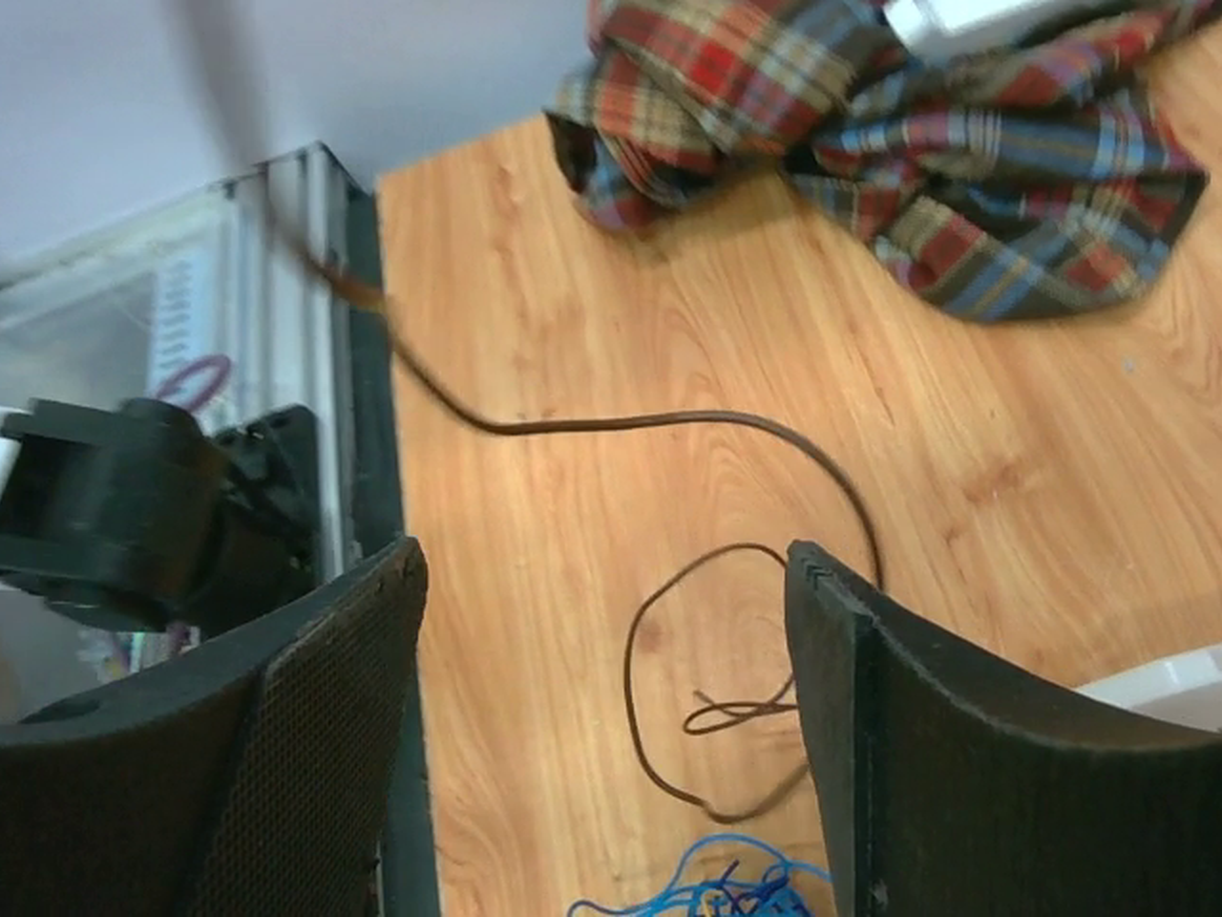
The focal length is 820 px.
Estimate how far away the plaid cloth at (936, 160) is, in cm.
39.5
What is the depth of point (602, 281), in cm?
46.2
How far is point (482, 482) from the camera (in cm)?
43.2
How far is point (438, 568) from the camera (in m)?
0.42
